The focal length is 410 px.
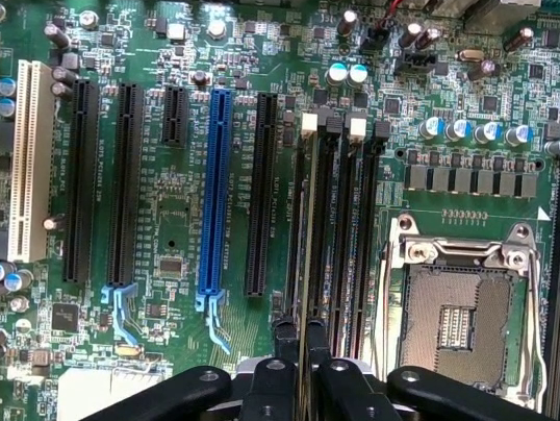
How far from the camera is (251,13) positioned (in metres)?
0.188

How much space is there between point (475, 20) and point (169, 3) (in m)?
0.137

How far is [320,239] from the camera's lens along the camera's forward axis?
18.8cm

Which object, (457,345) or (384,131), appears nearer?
(384,131)

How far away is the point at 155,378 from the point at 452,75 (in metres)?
0.195

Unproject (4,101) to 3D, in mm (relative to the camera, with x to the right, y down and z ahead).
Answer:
(-121, -48, 175)

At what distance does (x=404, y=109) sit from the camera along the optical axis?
0.628 feet

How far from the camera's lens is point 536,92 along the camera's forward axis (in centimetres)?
19.5

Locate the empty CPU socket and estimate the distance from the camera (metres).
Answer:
(453,323), 0.192 metres

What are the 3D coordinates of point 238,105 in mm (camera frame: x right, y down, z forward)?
(-19, -48, 188)

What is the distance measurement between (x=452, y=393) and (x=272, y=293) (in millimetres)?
104

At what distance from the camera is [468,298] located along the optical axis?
19.2 cm

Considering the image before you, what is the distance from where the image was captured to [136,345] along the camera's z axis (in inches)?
7.33

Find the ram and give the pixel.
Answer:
[300,401]

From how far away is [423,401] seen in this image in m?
0.096

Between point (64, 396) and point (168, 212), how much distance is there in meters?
0.094

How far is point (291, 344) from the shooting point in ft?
0.440

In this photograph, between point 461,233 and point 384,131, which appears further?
point 461,233
